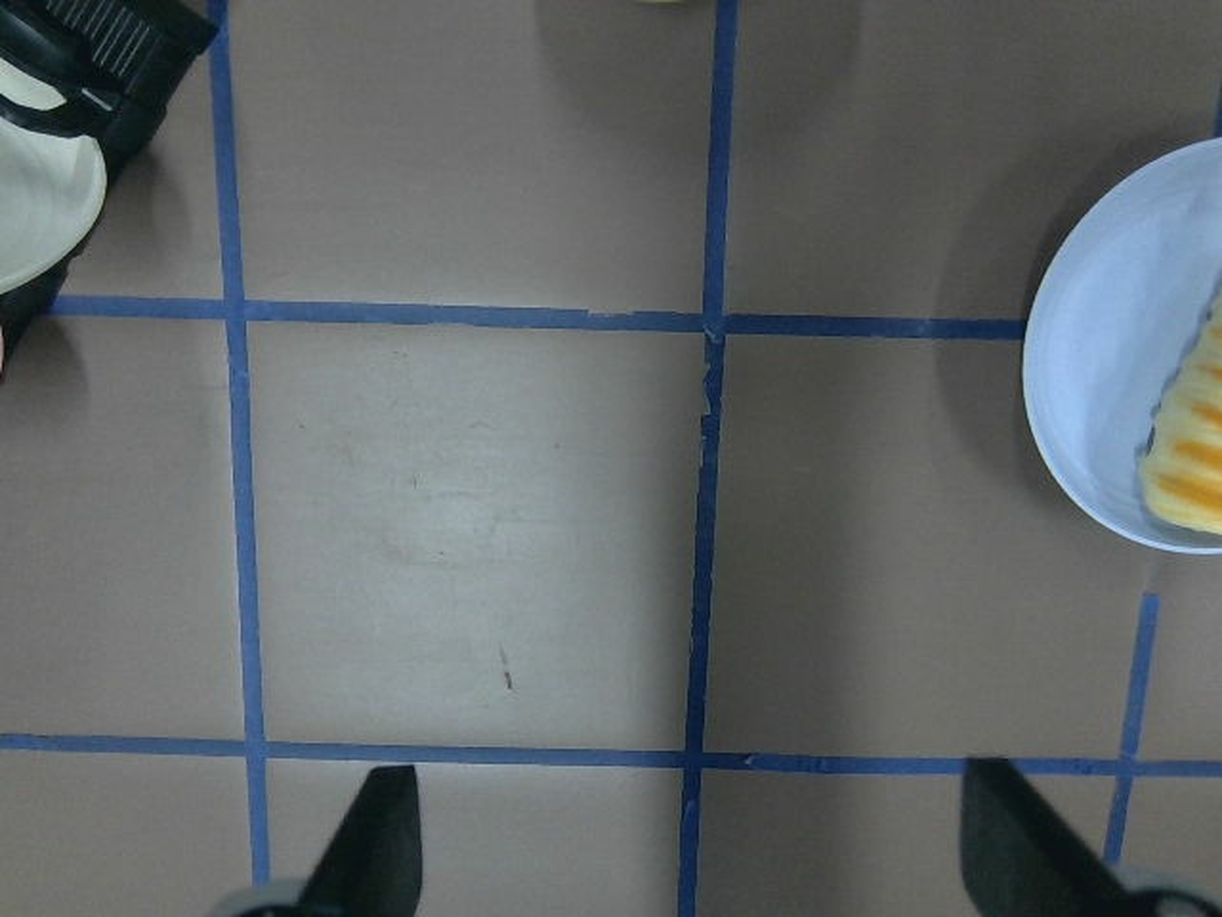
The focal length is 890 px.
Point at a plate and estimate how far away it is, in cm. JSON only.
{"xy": [1131, 285], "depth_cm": 43.9}
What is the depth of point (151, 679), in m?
0.480
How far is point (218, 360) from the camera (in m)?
0.447
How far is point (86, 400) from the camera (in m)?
0.451
